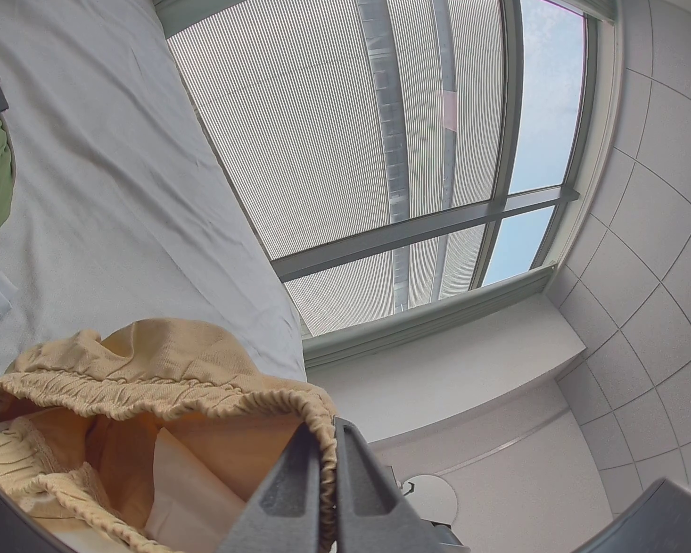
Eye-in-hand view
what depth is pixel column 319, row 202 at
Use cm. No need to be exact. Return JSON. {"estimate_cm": 137}
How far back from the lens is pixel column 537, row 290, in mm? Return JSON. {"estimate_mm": 2307}
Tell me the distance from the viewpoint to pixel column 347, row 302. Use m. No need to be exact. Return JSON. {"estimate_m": 1.85}
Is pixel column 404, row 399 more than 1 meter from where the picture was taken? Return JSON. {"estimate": true}
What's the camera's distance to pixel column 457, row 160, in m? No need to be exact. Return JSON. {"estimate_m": 1.40}
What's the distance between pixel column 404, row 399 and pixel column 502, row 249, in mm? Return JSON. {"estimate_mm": 1544}
